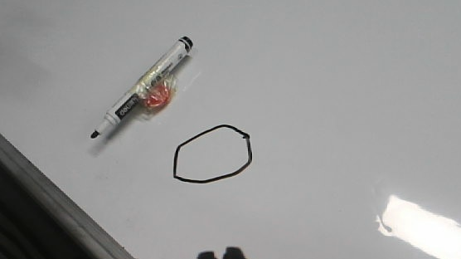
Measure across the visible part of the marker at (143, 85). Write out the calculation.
True size ≈ 13.9 cm
Opposite edges: (91, 137), (190, 40)
Apparent size = √((190 - 91)² + (137 - 40)²) = 139 px
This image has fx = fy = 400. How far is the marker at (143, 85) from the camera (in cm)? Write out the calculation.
Depth = focal length × true size / apparent size = 400 × 13.9 / 139 = 40.0 cm
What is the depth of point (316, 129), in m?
0.349
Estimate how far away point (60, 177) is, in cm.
39.3
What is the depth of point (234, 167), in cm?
35.3
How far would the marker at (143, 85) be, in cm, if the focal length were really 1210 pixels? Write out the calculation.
Depth = focal length × true size / apparent size = 1210 × 13.9 / 139 = 121.0 cm
